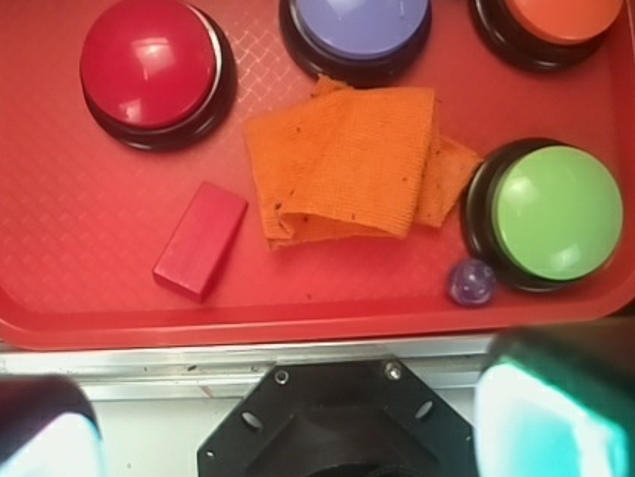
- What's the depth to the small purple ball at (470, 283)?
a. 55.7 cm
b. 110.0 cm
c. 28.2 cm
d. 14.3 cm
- c
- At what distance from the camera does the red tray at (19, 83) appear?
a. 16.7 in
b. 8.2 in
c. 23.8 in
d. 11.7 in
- d
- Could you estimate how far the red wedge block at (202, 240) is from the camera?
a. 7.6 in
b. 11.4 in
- b
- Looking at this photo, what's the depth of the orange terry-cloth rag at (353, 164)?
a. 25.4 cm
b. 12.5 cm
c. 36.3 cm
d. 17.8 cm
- a
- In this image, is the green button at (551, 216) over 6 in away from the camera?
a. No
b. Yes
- b
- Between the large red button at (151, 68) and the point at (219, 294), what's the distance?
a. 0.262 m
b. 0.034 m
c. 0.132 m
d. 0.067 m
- c
